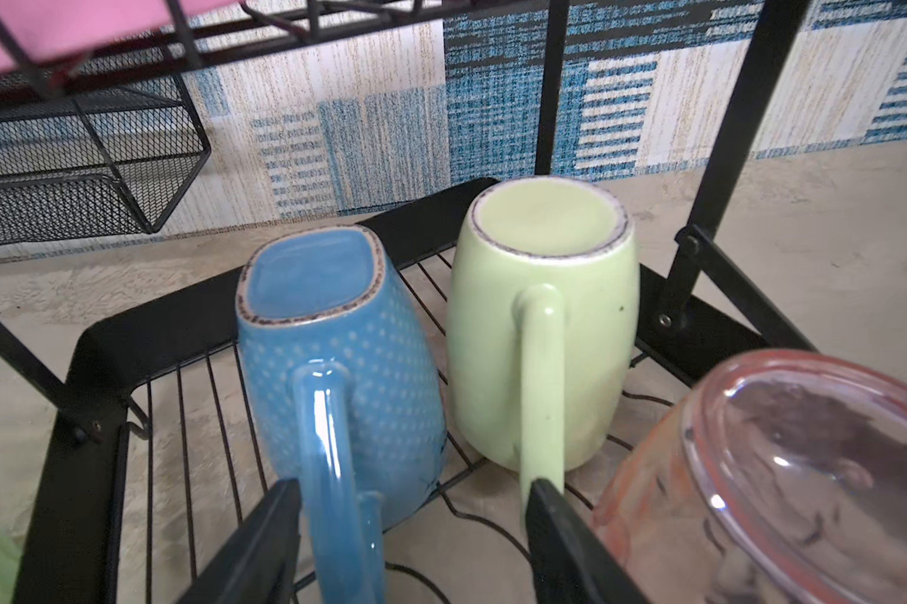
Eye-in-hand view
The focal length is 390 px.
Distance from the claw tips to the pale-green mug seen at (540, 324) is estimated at 6.4 cm.
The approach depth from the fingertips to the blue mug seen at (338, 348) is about 3.5 cm.
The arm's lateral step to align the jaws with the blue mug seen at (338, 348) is 2.3 cm to the left.
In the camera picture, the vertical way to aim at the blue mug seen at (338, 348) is up.
